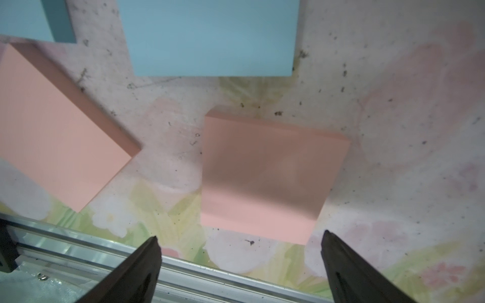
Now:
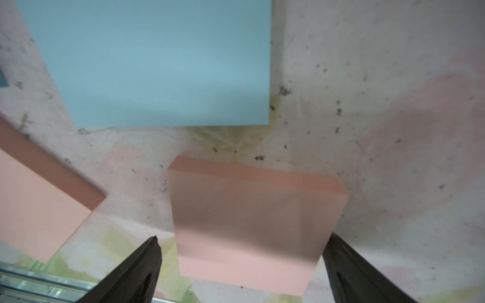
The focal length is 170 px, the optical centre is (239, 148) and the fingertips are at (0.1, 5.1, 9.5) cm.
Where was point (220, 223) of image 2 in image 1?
[242, 170]
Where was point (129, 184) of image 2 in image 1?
[163, 137]
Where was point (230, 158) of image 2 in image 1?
[254, 113]
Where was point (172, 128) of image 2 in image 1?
[209, 83]
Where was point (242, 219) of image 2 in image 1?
[261, 166]
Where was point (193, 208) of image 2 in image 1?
[221, 155]
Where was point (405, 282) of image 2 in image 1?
[394, 237]
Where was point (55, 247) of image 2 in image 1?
[87, 199]
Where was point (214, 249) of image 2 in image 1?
[232, 202]
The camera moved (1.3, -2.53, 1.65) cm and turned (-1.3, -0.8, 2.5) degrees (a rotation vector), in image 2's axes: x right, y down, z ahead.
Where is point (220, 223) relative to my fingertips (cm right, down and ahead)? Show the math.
In image 1: (242, 170)
Lens distortion: small
With the camera's turn undone = (242, 170) rotated by (1.3, 0.8, -2.5) degrees = (245, 166)
Parallax in y = 166 − 223 = -57 px
Pixels from centre = 166 − 148 = 18 px
Depth = (focal length × move down − pixels from centre × move ahead) ÷ parallax = (170 × (-2.53) − 18 × 1.65) ÷ (-57) = (-430.1 − 29.7) ÷ (-57) = -459.8 ÷ (-57) = 8.1 cm
Right of the camera ≈ -0.9 cm
Down from the camera ≈ 3.3 cm
From the fingertips = (right, down, depth) − fingertips = (-0.9, 3.3, 8.1) − (0.1, 5.1, 9.5) = (-1.0, -1.8, -1.4) cm
Is that point where the fingertips would close? no
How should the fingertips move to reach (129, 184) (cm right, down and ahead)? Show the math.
In image 1: (163, 137)
Lens distortion: small
With the camera's turn undone = (163, 137) rotated by (1.3, 0.8, -2.5) degrees = (165, 136)
Parallax in y = 136 − 184 = -48 px
Pixels from centre = 136 − 148 = -12 px
Depth = (focal length × move down − pixels from centre × move ahead) ÷ parallax = (170 × (-2.53) − (-12) × 1.65) ÷ (-48) = (-430.1 − (-19.8)) ÷ (-48) = -410.3 ÷ (-48) = 8.5 cm
Right of the camera = (x − centre x) × depth ÷ focal length = (129 − 239) × 8.5 ÷ 170 = -5.5 cm
Down from the camera = (y − centre y) × depth ÷ focal length = (184 − 148) × 8.5 ÷ 170 = 1.8 cm
From the fingertips = (right, down, depth) − fingertips = (-5.5, 1.8, 8.5) − (0.1, 5.1, 9.5) = (-5.6, -3.3, -1.0) cm
Is that point where the fingertips would close? no
